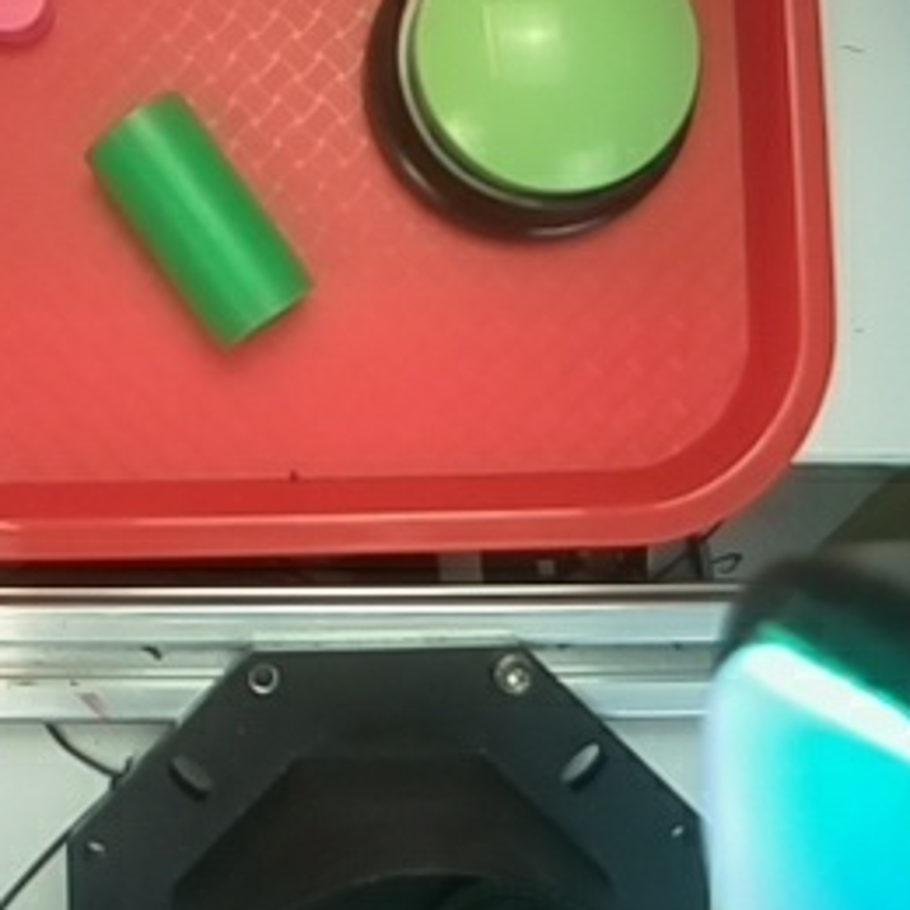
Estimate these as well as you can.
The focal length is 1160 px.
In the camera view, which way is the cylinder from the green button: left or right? left
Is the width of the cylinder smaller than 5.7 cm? yep
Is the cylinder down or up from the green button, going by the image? down
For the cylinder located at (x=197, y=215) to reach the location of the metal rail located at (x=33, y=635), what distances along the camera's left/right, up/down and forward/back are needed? left by 4.2 cm / down by 10.3 cm / forward by 1.0 cm
